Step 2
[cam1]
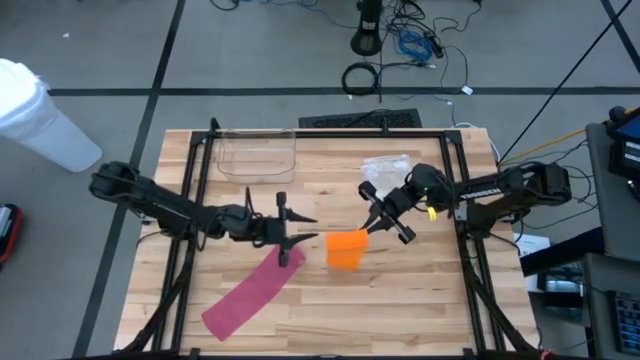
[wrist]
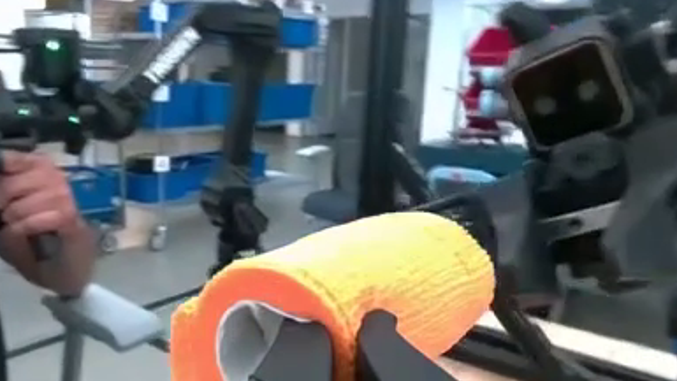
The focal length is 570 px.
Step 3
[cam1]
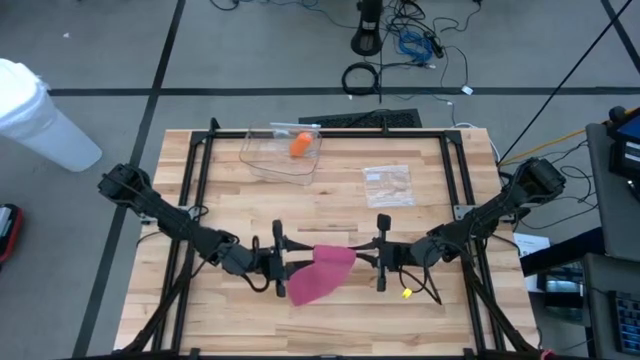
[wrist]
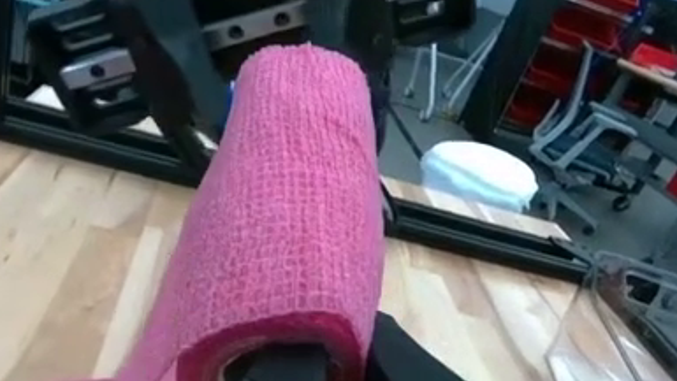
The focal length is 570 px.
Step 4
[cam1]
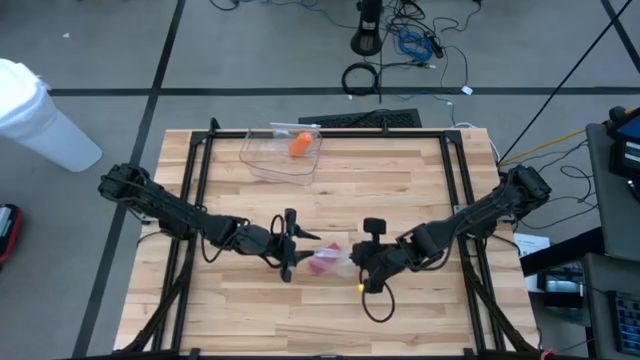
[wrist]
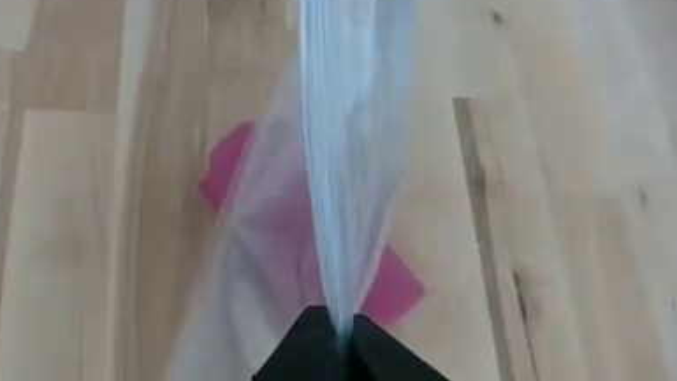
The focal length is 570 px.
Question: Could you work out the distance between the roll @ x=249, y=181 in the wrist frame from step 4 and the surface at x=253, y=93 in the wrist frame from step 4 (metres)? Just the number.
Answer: 0.05

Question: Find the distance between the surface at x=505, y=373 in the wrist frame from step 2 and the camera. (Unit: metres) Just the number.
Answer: 0.61

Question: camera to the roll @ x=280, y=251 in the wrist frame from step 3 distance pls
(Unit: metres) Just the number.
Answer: 0.09

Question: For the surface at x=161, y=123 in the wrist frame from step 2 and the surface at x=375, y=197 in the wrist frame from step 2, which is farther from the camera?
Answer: surface at x=161, y=123 in the wrist frame from step 2

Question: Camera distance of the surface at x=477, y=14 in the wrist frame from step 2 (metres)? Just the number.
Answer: 4.21

